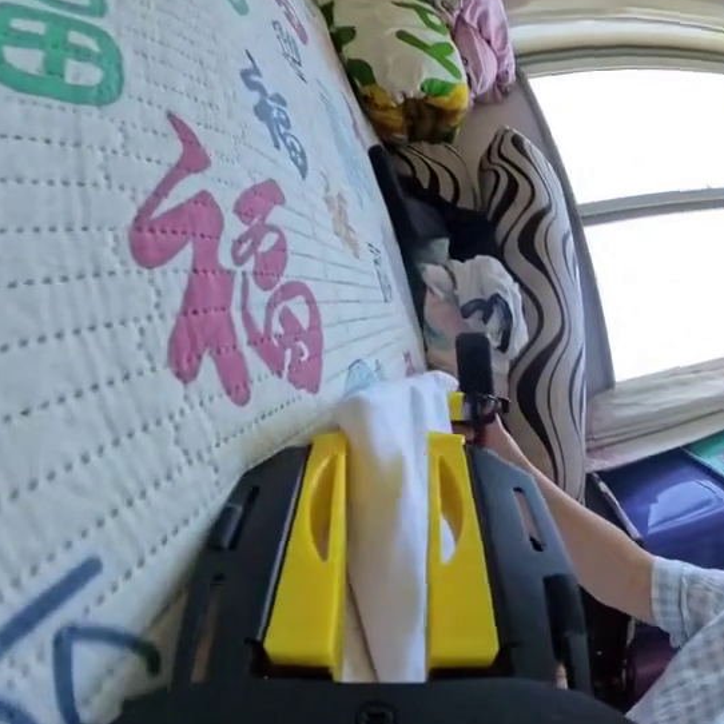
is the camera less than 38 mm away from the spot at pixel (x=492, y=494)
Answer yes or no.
no
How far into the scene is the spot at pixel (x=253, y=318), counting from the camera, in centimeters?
14.4 cm
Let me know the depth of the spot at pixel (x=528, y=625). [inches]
2.1 in
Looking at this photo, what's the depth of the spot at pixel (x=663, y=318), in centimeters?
123.1 cm
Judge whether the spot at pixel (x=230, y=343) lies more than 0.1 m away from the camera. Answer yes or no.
yes
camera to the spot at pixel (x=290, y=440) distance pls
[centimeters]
14.5 cm
